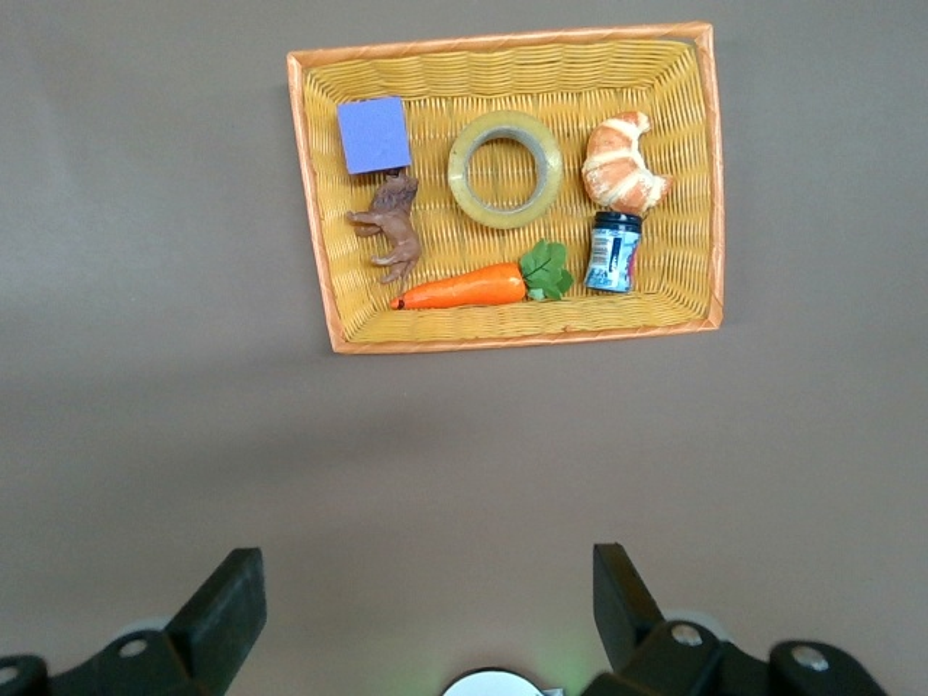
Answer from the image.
Homework: given the wrist camera view, must the robot's hand move up or down to point directly at the purple block @ x=373, y=135? Answer: Up
distance left right from fingers to the purple block @ x=373, y=135? A rough figure will do. Answer: Left by 7 cm
Give me the range from the camera to the purple block @ x=373, y=135. A rough figure will do. Answer: 51 cm
